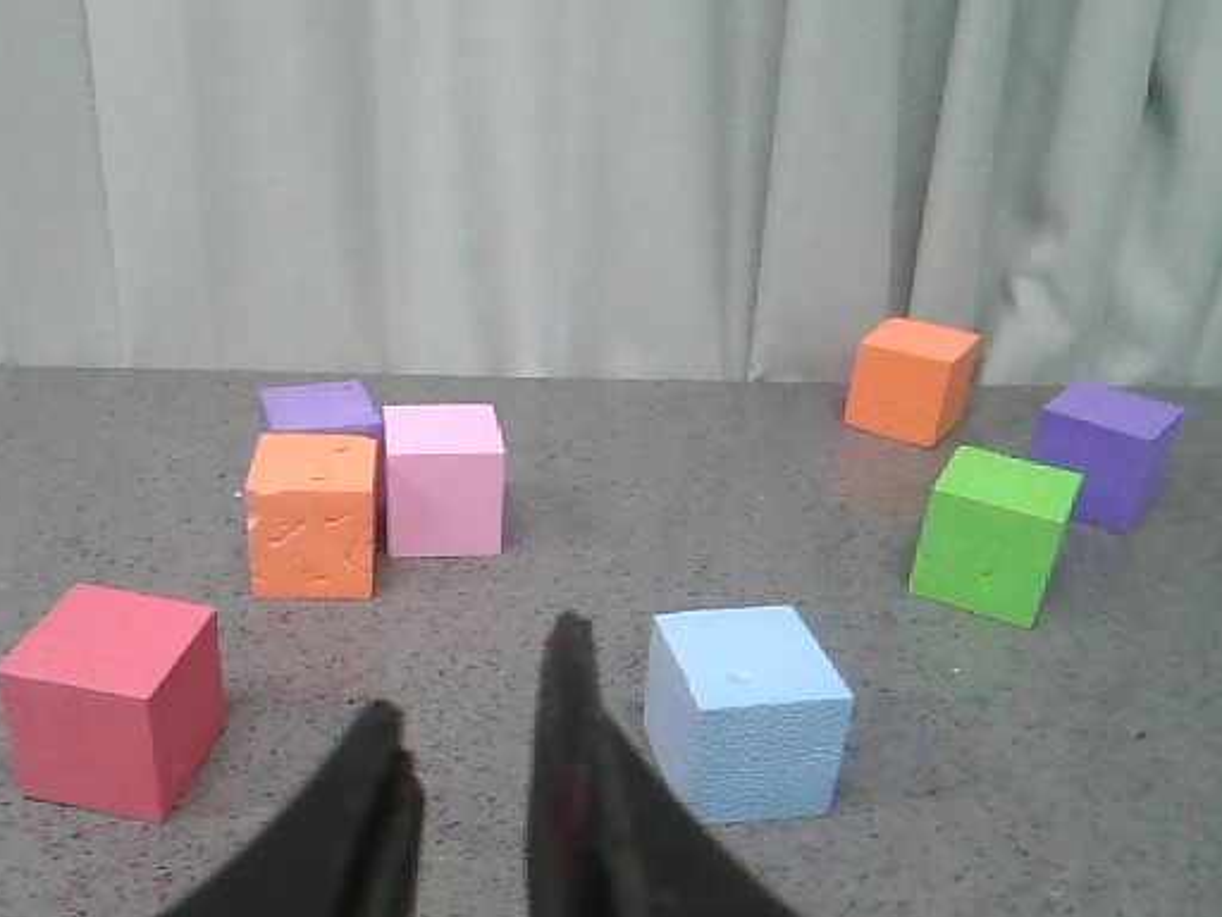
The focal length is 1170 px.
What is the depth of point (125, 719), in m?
0.423
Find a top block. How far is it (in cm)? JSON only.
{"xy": [912, 376], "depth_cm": 74.3}
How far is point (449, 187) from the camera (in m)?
0.776
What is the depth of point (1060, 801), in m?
0.474
